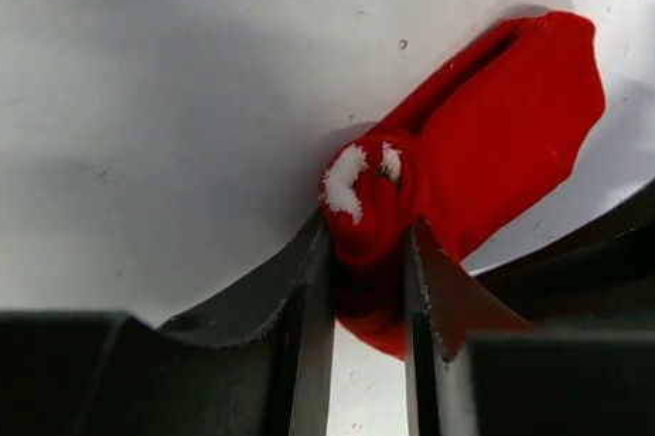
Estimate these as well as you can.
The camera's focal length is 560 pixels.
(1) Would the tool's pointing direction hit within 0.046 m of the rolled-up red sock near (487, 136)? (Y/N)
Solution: Y
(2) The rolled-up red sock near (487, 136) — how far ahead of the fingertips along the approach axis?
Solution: That'd be 2.8 cm.
